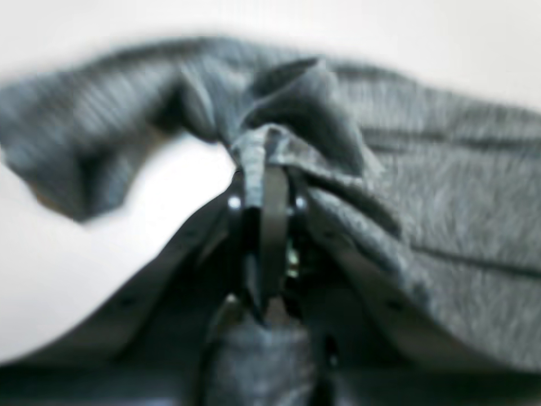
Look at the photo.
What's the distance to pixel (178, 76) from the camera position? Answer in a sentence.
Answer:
Pixel (178, 76) is at a depth of 14.5cm.
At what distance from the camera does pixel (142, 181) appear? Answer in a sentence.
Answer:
In camera coordinates, pixel (142, 181) has a depth of 14.7cm.
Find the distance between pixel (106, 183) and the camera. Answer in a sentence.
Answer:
The estimated depth of pixel (106, 183) from the camera is 14.0cm.
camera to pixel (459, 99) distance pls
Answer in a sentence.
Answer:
The camera sees pixel (459, 99) at a depth of 17.0cm.
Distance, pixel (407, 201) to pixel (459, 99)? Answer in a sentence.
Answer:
The distance of pixel (407, 201) from pixel (459, 99) is about 6.8cm.
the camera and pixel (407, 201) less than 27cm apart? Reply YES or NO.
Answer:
YES
